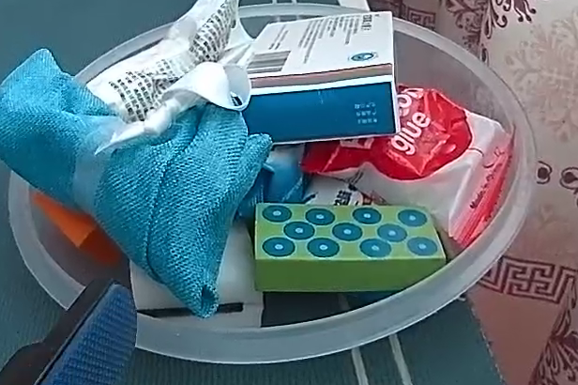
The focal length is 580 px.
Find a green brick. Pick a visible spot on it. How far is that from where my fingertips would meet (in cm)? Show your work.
Where the fingertips would meet: pixel (368, 275), depth ≈ 12.9 cm
Green brick: pixel (339, 250), depth ≈ 17.4 cm
Forward = object depth - fingertip depth = 17.4 - 12.9 = 4.5 cm
Right of the fingertips ≈ -0.9 cm
Down from the fingertips ≈ 0.4 cm
Total distance = √(forward² + right² + down²) = √(4.5² + (-0.9)² + 0.4²) = 4.6 cm
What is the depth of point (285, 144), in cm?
20.6
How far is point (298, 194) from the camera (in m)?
0.207
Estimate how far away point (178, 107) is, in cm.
16.1
